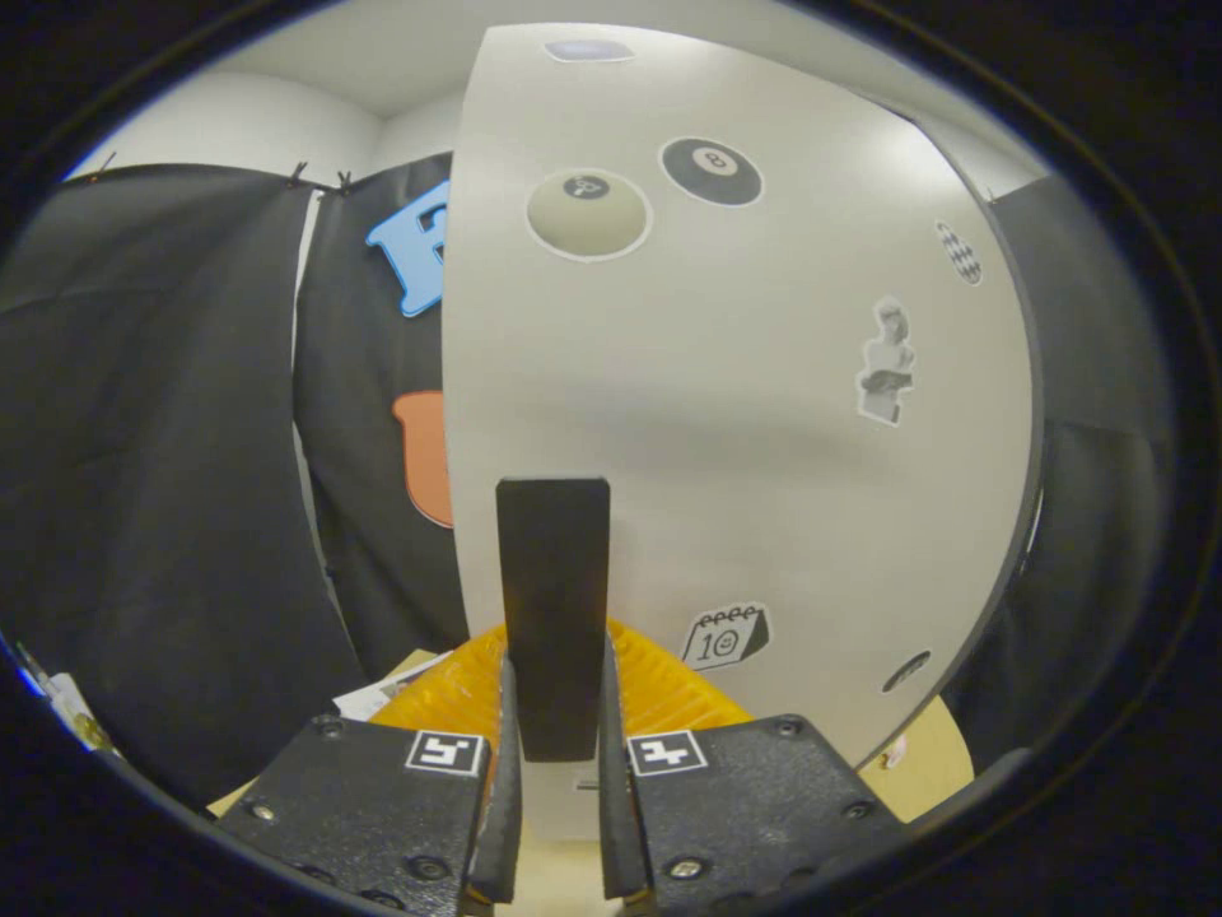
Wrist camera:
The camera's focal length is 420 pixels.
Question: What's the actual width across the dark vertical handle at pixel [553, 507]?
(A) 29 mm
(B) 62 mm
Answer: A

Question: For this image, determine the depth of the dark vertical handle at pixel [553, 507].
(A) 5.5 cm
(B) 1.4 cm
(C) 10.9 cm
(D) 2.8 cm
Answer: C

